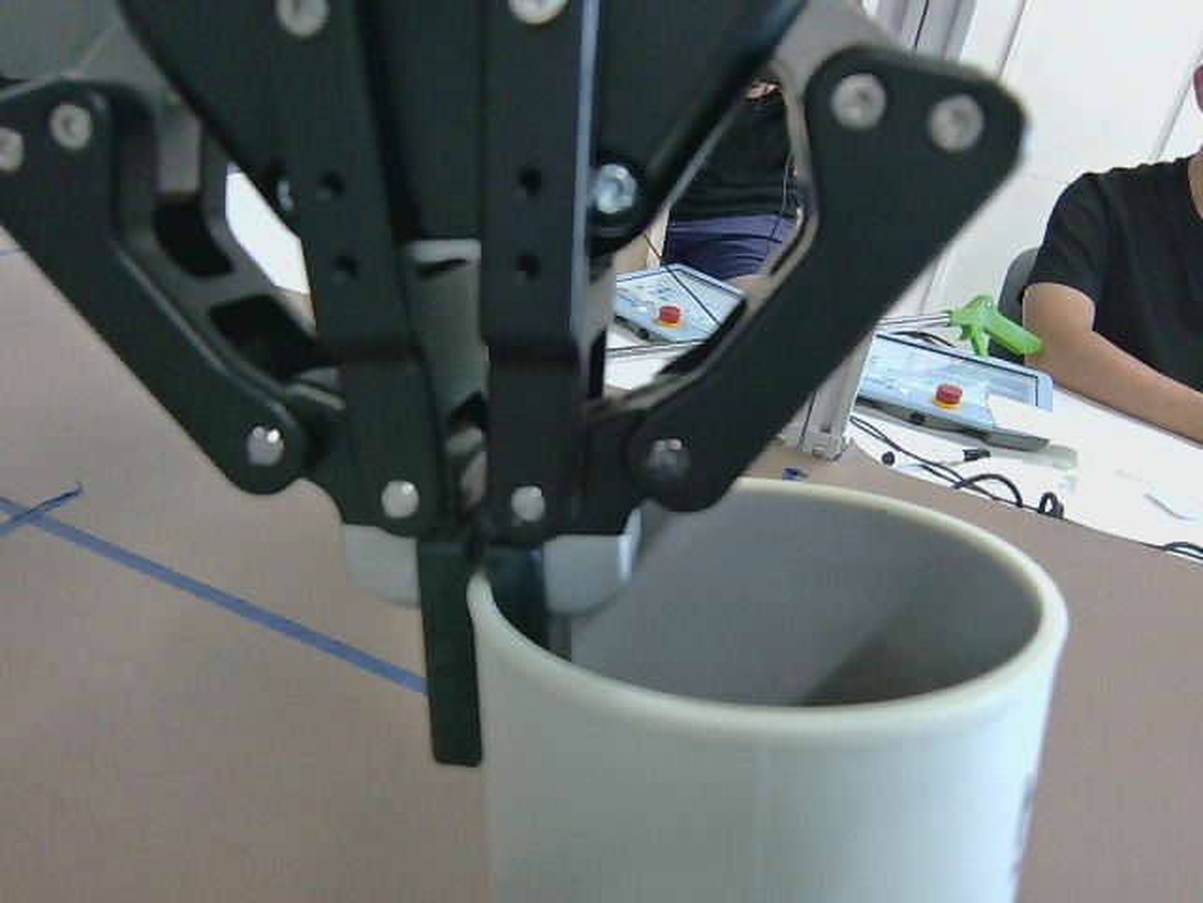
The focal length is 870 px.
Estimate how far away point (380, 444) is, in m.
0.12
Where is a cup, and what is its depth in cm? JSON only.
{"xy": [752, 800], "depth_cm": 10.4}
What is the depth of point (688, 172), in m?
0.11
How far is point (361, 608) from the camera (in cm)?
48.5
